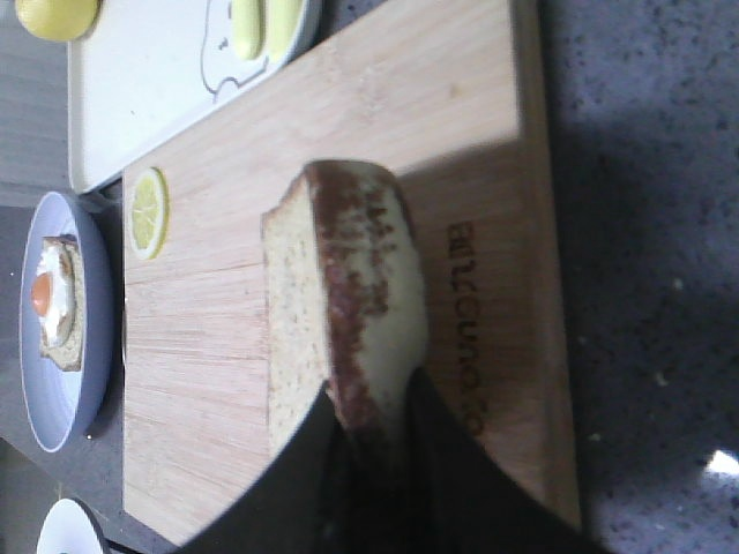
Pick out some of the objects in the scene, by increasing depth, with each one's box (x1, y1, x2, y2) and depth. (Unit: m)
- wooden cutting board: [124, 0, 578, 542]; 0.185 m
- lemon slice: [127, 167, 169, 260]; 0.363 m
- white tray: [68, 0, 322, 194]; 0.422 m
- fried egg: [31, 239, 75, 347]; 0.482 m
- white bowl: [20, 193, 114, 452]; 0.544 m

